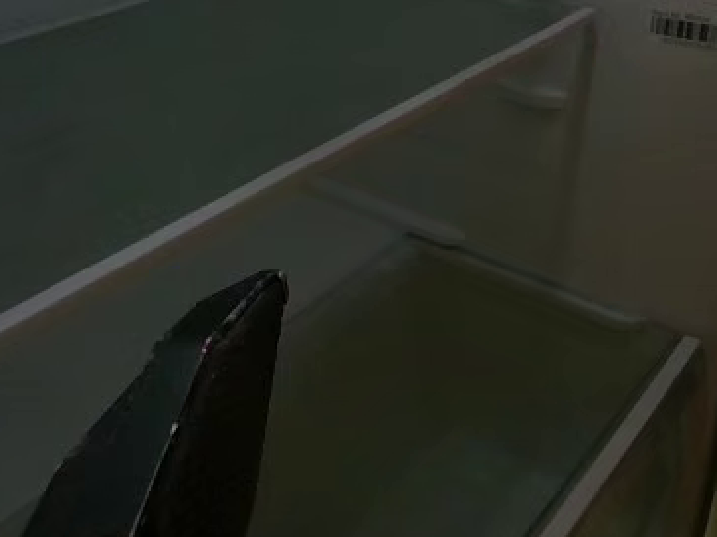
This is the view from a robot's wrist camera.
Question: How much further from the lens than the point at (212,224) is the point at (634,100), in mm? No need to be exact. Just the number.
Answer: 186

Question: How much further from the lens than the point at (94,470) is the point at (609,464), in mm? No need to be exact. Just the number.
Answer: 373

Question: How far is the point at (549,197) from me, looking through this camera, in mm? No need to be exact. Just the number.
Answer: 554

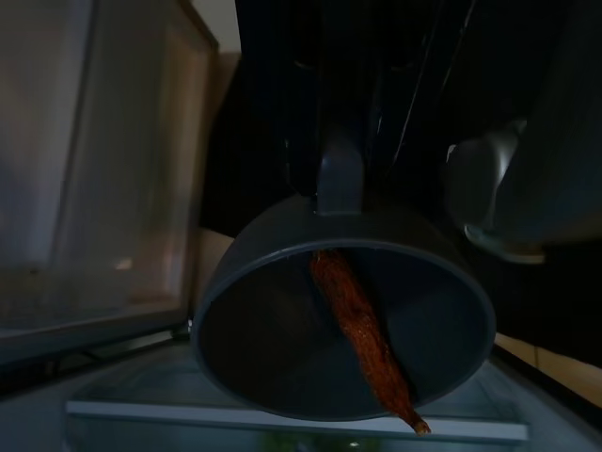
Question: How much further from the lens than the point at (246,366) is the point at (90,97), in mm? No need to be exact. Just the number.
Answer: 256

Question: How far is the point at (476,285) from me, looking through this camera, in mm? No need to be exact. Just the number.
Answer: 86

